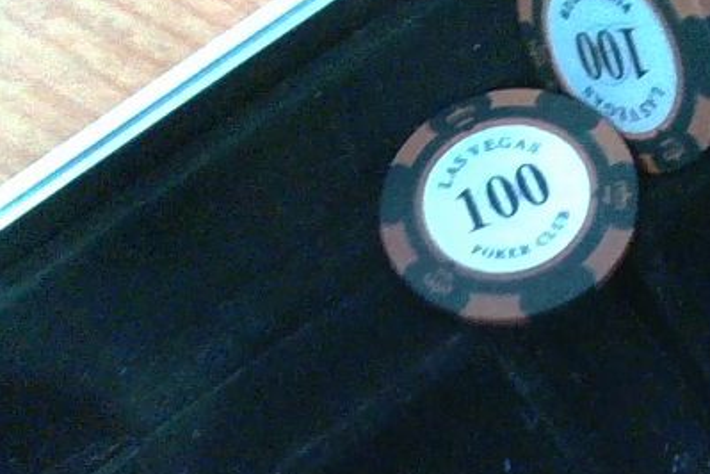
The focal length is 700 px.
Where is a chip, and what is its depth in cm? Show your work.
Location: (511, 198)
Edge pixels: (392, 263), (625, 146)
Apparent size = sqrt((625 - 392)^2 + (263 - 146)^2) = 261 px
Actual size ≈ 4.1 cm
Distance from the camera = focal length * actual size / apparent size = 700 * 4.1 / 261 = 11.0 cm
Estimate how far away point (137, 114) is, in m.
0.094
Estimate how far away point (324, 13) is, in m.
0.098
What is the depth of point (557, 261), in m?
0.103
